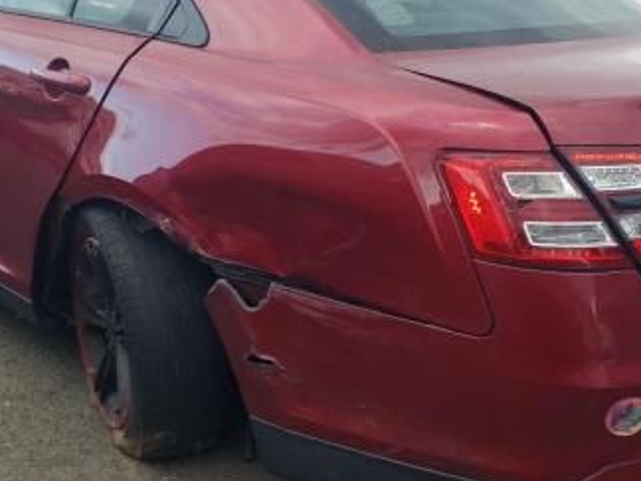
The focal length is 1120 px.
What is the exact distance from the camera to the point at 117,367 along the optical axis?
2.97 meters

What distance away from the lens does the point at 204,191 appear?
2477 millimetres

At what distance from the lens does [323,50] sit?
2.45 m

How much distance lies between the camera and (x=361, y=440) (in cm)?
232

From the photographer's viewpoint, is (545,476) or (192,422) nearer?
(545,476)

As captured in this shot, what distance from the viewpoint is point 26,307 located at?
3.26 meters

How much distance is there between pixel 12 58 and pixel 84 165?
523mm

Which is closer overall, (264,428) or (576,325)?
(576,325)

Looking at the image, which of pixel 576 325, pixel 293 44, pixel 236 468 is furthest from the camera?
pixel 236 468

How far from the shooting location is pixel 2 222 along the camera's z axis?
327 cm

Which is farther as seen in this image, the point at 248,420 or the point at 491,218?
the point at 248,420

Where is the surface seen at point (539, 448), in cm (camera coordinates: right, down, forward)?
(41, 39, 212)

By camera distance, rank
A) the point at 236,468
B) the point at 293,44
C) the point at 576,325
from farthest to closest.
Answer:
the point at 236,468, the point at 293,44, the point at 576,325

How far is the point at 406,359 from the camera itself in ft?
7.20

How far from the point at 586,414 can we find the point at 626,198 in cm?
41

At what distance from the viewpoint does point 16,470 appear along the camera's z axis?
9.49 ft

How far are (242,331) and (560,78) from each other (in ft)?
2.86

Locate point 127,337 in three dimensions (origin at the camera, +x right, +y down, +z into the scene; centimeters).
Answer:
(-47, 24, 276)

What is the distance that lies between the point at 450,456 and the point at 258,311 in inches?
20.5

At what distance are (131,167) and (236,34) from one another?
1.31 ft

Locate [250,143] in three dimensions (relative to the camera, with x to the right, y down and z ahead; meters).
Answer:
(-0.15, -0.21, 2.39)

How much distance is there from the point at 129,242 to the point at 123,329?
218 mm

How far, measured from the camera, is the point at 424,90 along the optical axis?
2.23m
